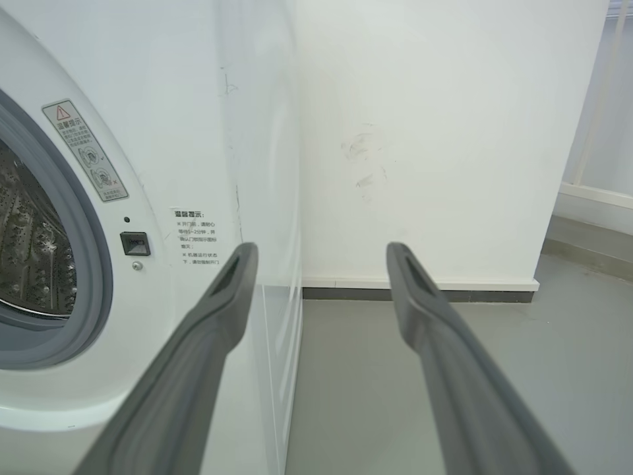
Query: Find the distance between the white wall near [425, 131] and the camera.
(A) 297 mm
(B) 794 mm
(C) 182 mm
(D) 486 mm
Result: B
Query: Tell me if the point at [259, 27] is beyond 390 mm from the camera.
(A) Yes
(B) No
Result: B
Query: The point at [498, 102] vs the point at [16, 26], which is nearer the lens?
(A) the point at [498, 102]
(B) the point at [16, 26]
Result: B
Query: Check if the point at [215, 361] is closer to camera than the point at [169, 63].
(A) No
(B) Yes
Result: B
